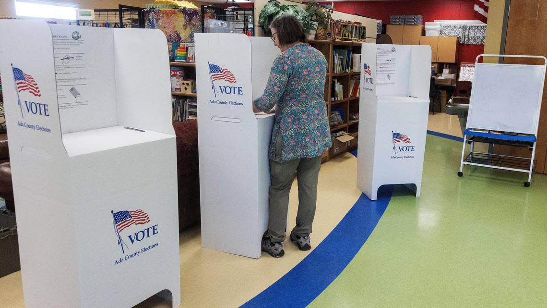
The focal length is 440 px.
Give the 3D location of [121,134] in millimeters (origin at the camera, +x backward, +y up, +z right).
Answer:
(-2289, 100, -795)

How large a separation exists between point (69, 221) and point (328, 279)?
1.70 metres

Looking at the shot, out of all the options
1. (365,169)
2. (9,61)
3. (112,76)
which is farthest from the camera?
(365,169)

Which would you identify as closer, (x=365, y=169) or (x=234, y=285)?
(x=234, y=285)

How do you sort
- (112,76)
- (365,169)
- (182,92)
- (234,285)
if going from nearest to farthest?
(112,76), (234,285), (365,169), (182,92)

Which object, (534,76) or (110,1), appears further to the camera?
(110,1)

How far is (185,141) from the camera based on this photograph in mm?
3369

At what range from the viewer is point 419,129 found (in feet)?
14.3

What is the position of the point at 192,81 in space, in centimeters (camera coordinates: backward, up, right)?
(-547, 91, -102)

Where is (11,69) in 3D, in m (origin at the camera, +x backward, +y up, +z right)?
(-2.00, 0.38, -1.20)

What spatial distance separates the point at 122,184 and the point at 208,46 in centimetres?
129

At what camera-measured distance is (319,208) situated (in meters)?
4.20

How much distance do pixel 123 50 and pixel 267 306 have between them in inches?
65.8

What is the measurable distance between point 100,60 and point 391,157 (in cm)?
300

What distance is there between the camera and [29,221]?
7.07ft

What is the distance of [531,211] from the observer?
4223 mm

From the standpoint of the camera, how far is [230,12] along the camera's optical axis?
5156 millimetres

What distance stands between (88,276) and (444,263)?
239 centimetres

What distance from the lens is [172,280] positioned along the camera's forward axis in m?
2.50

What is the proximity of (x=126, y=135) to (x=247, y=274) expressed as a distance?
129cm

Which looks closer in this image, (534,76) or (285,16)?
(285,16)

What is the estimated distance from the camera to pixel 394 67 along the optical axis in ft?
15.4

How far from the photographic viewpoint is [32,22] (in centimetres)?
185
